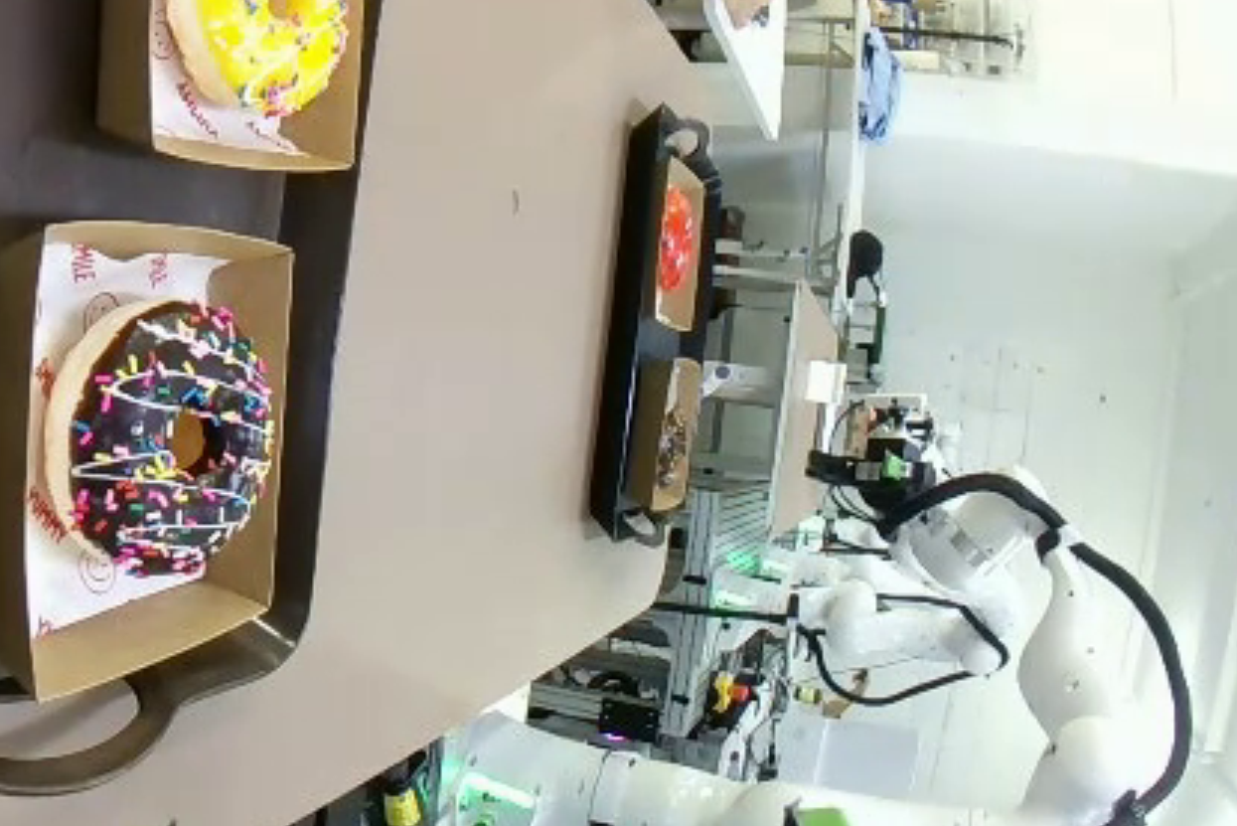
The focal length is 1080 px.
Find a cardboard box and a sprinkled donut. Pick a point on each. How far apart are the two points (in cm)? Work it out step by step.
Cardboard box: pixel (108, 645), depth ~ 34.9 cm
Sprinkled donut: pixel (153, 362), depth ~ 33.0 cm
Offset in the image plane ~ 9.6 cm
Depth offset = 34.9 - 33.0 = 1.9 cm
Total distance = sqrt(offset in the image plane**2 + depth offset**2) = sqrt(9.6**2 + 1.9**2) = 9.8 cm
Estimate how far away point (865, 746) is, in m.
2.619
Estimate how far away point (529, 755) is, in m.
1.131
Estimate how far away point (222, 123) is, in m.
0.385
